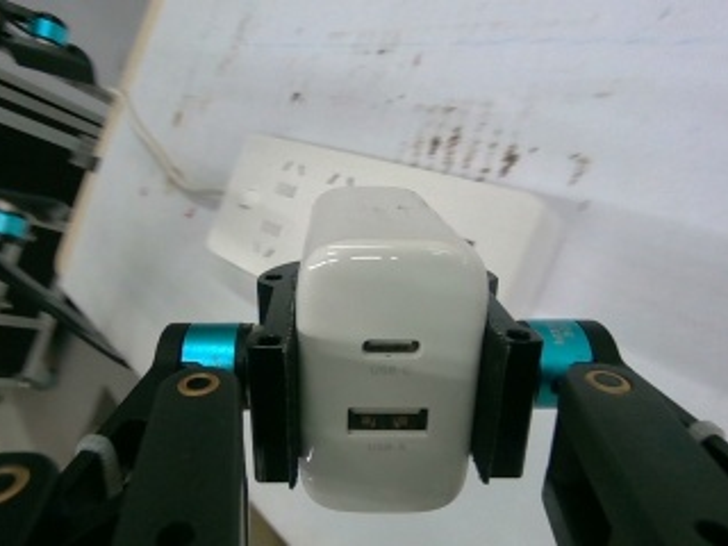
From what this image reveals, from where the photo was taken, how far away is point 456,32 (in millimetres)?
284

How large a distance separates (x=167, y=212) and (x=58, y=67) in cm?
20.5

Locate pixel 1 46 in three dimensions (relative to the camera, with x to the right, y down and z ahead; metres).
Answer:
(-0.179, -0.112, 0.227)

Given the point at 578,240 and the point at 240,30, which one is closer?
the point at 578,240

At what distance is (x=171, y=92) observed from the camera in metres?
0.479

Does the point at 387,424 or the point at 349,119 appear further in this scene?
the point at 349,119

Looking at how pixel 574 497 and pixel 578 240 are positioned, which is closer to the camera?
pixel 574 497

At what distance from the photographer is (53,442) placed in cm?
193.0

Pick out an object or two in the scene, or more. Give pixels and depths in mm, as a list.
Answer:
- strip (278, 210): 298 mm

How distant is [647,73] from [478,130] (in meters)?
0.074

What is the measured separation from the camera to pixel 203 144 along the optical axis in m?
0.422

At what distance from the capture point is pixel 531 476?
0.211 metres

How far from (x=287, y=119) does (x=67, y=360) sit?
2091mm

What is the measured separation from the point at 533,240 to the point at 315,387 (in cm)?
14.6

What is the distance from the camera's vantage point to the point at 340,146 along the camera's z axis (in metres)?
0.319

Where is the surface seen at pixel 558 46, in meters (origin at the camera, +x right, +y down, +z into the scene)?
(0.093, -0.109, 0.245)

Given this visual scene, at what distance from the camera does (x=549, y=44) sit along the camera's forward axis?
0.813 feet

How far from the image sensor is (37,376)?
6.552 feet
